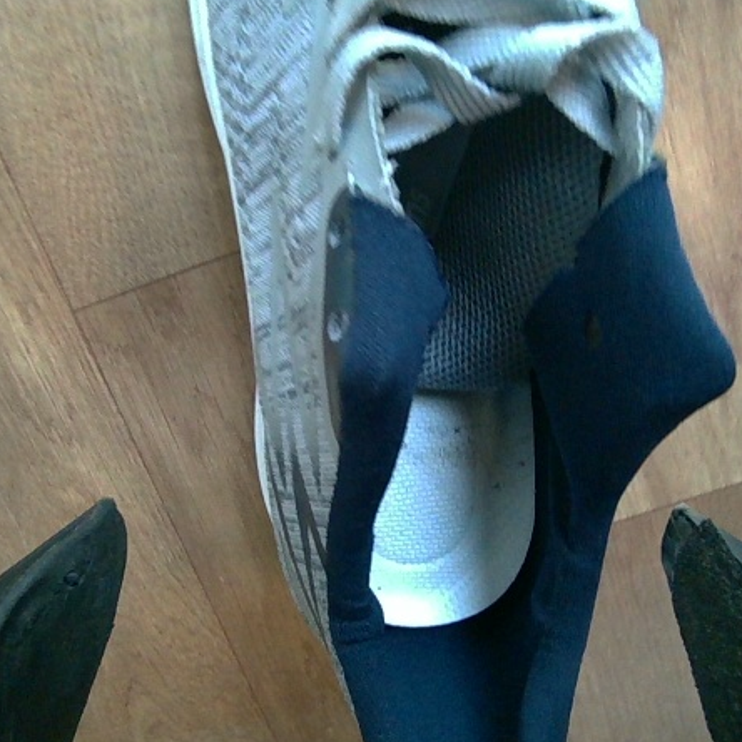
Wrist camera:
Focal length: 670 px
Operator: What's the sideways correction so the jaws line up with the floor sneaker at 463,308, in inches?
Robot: 0.9 in to the right, roughly.
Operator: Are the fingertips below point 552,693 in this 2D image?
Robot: No.
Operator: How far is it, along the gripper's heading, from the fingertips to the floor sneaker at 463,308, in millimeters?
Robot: 62 mm or so.
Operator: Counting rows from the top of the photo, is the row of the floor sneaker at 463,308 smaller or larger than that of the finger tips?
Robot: The row number is smaller for the floor sneaker at 463,308.
